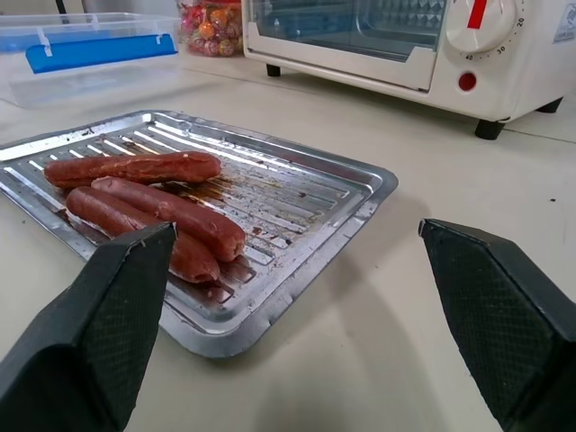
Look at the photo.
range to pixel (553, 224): 182 millimeters
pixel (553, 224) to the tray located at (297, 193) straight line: 135 millimeters
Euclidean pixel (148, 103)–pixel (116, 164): 187 millimeters
